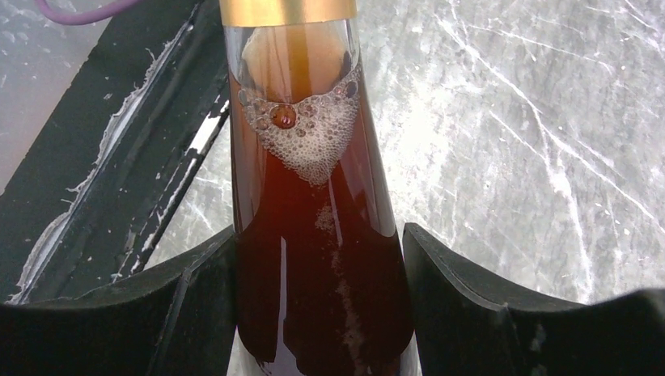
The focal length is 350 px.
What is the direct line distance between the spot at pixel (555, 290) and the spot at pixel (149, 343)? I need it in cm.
28.5 centimetres
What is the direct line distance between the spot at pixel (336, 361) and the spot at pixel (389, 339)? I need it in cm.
1.7 centimetres
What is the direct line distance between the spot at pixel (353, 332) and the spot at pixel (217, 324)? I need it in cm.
4.2 centimetres
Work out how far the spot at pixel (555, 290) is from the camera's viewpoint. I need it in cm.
26.2 centimetres
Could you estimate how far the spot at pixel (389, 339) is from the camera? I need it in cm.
10.3 centimetres
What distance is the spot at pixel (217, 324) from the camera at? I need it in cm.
10.7 centimetres
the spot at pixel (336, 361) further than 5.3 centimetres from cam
yes
